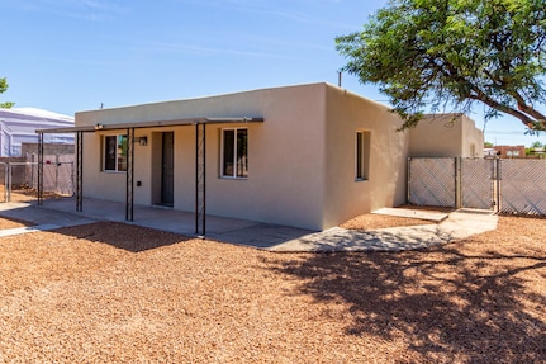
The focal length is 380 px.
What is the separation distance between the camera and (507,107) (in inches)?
289

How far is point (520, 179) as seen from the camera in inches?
467

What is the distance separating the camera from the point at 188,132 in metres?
10.3

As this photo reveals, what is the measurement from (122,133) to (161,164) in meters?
1.89

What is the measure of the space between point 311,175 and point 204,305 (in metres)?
4.61

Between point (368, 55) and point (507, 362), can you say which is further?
point (368, 55)

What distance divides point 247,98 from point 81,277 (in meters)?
5.63

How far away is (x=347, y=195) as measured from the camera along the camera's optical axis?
31.2ft

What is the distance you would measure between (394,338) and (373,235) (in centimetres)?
463

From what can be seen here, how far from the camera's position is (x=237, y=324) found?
3.93 metres

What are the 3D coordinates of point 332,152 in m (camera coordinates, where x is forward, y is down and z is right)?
(8.49, -0.67, 1.31)

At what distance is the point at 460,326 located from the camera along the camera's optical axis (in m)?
4.13

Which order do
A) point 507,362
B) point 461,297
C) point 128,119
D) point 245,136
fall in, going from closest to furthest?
point 507,362, point 461,297, point 245,136, point 128,119

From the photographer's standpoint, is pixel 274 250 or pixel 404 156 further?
pixel 404 156

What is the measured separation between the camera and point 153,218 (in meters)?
9.46

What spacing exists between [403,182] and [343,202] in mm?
4920

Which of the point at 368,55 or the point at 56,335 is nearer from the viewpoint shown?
the point at 56,335

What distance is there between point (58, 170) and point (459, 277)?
15.6 meters

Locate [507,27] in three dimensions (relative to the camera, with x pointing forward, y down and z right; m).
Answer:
(6.25, -2.54, 3.81)

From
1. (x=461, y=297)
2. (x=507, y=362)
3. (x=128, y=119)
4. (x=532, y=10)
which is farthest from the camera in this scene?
(x=128, y=119)

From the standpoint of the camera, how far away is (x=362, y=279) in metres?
5.49

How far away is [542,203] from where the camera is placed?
38.0ft

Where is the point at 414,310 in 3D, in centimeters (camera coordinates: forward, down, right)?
(451, 141, 157)
